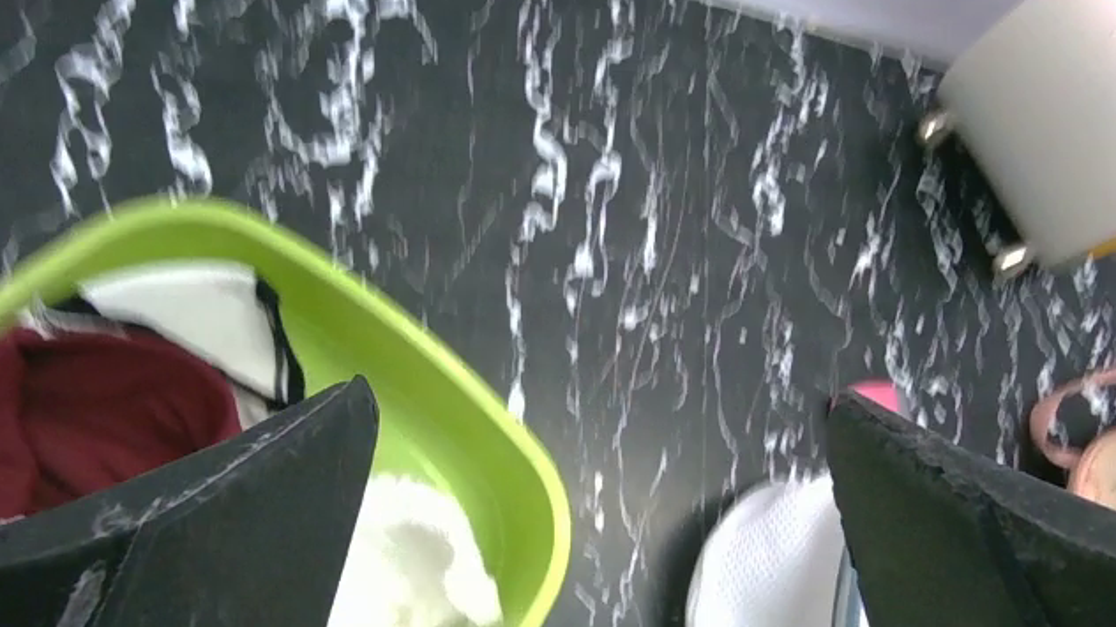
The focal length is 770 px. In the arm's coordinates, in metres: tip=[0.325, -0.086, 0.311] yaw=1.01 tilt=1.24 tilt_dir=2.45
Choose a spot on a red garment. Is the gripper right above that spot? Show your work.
Red garment: at (67, 412)
Spot straight below the gripper: (441, 500)
Gap right in the image ≈ -0.159 m
Gap up in the image ≈ 0.033 m
Image right, in the arm's axes = (cos(yaw), sin(yaw)) = (cos(1.01), sin(1.01)) = (0.532, 0.847)
Image up, in the arm's axes = (-sin(yaw), cos(yaw)) = (-0.847, 0.532)
Move = gap right * image right + gap up * image up = -0.159 * (0.532, 0.847) + 0.033 * (-0.847, 0.532) = (-0.113, -0.117) m
New position = tip + move = (0.325, -0.086) + (-0.113, -0.117) = (0.212, -0.203) m
Distance to move = sqrt((-0.113)^2 + (-0.117)^2) = 0.163 m
Lined up (within 0.02 m)? 0.163 >= 0.02, so no
